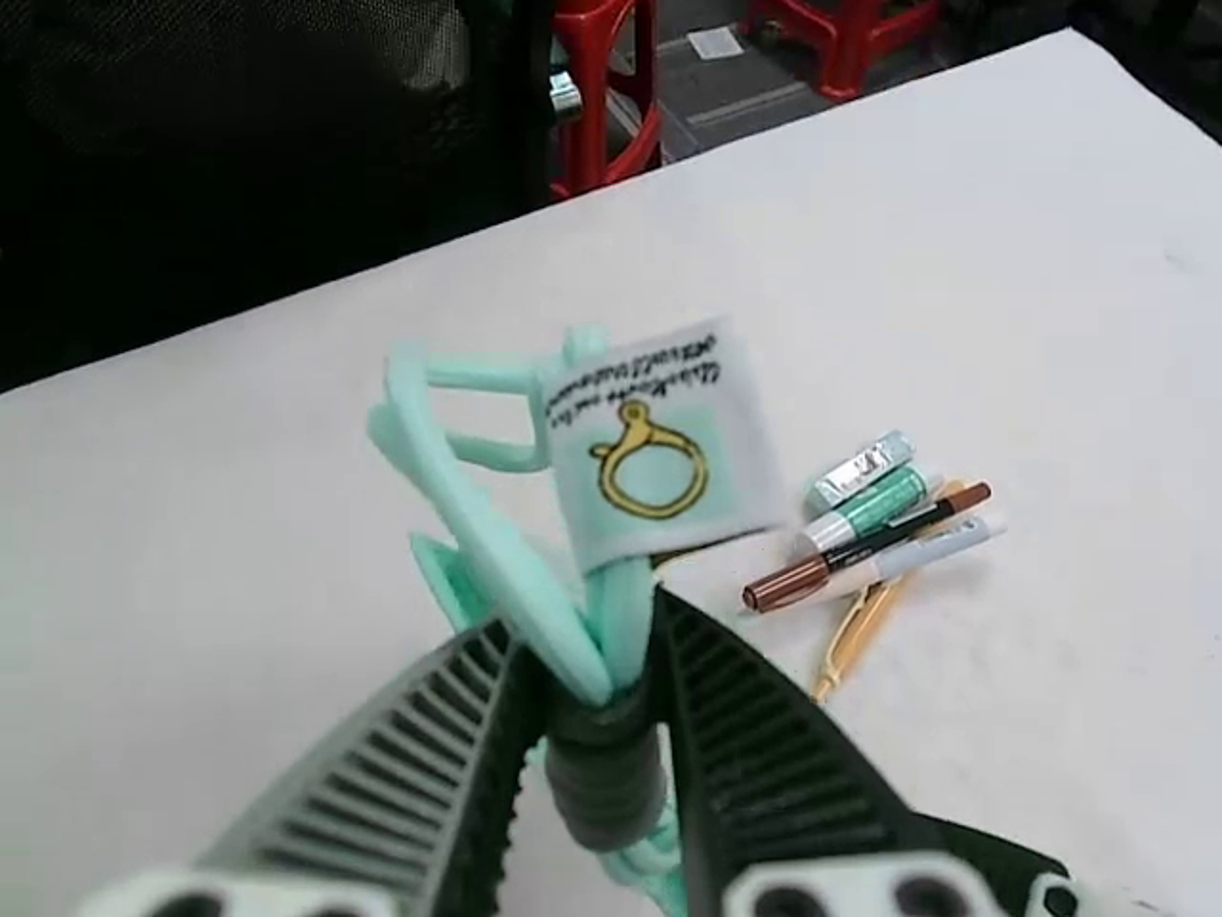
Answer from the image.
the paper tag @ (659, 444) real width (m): 0.029
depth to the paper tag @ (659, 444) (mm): 114
